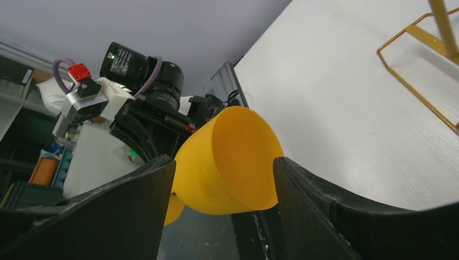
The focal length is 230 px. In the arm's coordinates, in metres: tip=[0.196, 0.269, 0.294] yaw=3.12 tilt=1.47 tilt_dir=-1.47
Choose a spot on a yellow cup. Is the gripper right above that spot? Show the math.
Yellow cup: at (211, 162)
Spot straight below the gripper: (391, 215)
Error right in the picture ≈ -0.011 m
Error up in the picture ≈ 0.000 m
Picture right, in the arm's axes = (cos(yaw), sin(yaw)) = (cos(3.12), sin(3.12)) = (-1.000, 0.022)
Picture up, in the arm's axes = (-sin(yaw), cos(yaw)) = (-0.022, -1.000)
Move = error right · picture right + error up · picture up = -0.011 · (-1.000, 0.022) + 0.000 · (-0.022, -1.000) = (0.011, 0.000) m
Target = tip + move = (0.196, 0.269) + (0.011, 0.000) = (0.207, 0.269) m
Distance to move = √(0.011² + 0.000²) = 0.011 m
Lined up (within 0.02 m)? 0.011 < 0.02, so yes
